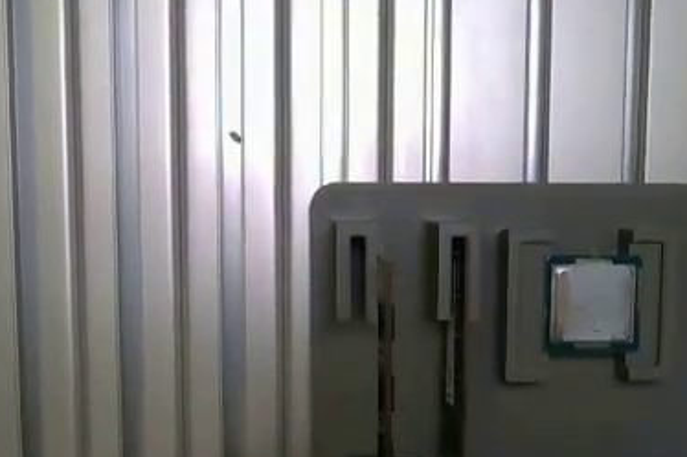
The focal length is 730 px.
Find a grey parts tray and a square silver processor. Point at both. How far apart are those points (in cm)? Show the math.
Grey parts tray: at (583, 439), depth ≈ 28.4 cm
Square silver processor: at (592, 290), depth ≈ 26.8 cm
Offset in the image plane ≈ 5.9 cm
Depth offset = 28.4 − 26.8 = 1.6 cm
Straight-line distance = √(offset in the image plane² + depth offset²) = √(5.9² + 1.6²) = 6.1 cm
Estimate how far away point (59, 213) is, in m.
0.277
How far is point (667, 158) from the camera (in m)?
0.284
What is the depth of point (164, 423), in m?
0.285
